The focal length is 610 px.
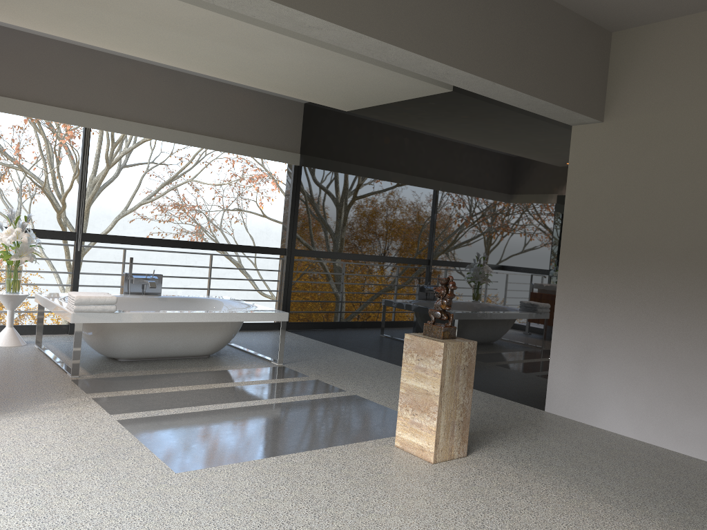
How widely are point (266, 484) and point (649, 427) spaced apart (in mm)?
2824

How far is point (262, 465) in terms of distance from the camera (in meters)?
3.24

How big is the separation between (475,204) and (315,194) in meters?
2.63

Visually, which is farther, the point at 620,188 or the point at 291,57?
the point at 291,57

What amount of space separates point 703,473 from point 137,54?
5.58m

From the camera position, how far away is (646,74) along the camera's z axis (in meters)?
4.46

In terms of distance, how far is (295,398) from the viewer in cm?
467

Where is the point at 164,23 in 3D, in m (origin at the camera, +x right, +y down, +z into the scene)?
(-1.46, -1.82, 4.74)

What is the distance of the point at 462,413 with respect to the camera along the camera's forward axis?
3.61 m

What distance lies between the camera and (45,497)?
2651 mm

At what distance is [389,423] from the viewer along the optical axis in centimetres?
423

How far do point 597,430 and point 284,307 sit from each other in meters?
4.52

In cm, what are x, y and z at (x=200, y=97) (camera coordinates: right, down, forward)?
(-178, -188, 714)

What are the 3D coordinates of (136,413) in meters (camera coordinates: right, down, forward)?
(-1.40, 1.00, 3.95)

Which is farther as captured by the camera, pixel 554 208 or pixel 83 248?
pixel 83 248

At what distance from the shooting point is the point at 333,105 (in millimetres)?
7060

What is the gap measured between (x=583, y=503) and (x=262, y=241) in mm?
7339

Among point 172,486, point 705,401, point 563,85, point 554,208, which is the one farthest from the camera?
point 554,208

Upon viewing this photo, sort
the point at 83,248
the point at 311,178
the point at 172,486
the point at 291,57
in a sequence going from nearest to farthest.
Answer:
the point at 172,486
the point at 291,57
the point at 311,178
the point at 83,248

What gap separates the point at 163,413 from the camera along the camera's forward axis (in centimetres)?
401

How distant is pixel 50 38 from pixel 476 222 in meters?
4.59

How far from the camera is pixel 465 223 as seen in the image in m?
5.73

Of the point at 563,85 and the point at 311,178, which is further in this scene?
the point at 311,178
